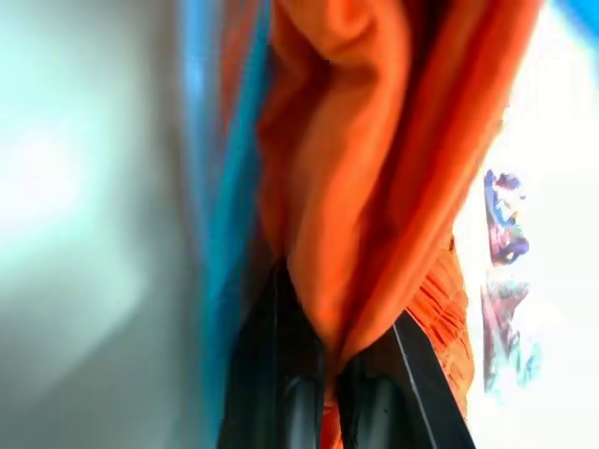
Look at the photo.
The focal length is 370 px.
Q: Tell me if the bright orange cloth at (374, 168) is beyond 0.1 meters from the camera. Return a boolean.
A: False
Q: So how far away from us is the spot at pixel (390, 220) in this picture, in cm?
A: The range from the camera to the spot at pixel (390, 220) is 6.1 centimeters.
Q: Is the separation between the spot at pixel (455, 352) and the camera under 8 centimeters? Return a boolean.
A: False
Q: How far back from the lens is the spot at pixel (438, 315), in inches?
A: The spot at pixel (438, 315) is at a depth of 4.1 inches.
